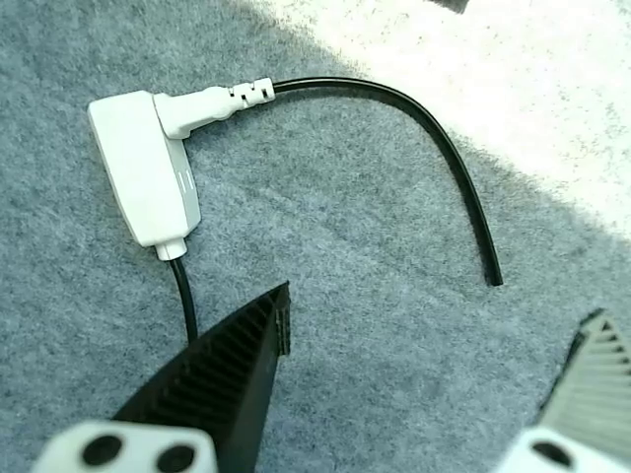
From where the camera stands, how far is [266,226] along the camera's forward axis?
172 millimetres

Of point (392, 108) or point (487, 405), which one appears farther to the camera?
point (487, 405)

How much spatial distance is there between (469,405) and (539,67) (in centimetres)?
13.4

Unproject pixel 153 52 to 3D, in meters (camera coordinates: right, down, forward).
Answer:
(-0.058, -0.066, 0.159)

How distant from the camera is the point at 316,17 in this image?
0.15 metres

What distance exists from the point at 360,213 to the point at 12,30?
14.2 centimetres

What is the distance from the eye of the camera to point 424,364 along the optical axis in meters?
0.18

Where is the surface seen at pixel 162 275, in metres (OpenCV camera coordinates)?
(-0.062, 0.015, 0.179)

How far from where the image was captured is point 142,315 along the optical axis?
184 millimetres

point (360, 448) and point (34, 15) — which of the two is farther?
point (360, 448)

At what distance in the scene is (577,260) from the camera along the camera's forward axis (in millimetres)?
171

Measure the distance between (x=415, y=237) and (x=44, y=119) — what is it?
0.478ft

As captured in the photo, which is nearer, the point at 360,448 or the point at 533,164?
the point at 533,164

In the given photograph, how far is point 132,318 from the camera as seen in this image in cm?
18.4

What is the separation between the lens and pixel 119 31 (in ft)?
0.52

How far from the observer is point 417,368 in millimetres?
184

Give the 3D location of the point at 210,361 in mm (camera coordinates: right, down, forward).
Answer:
(-23, 27, 98)

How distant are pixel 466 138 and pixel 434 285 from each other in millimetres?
57

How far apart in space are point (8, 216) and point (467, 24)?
18.6 centimetres

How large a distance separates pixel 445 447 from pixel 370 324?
66 mm

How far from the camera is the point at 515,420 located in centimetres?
18.8
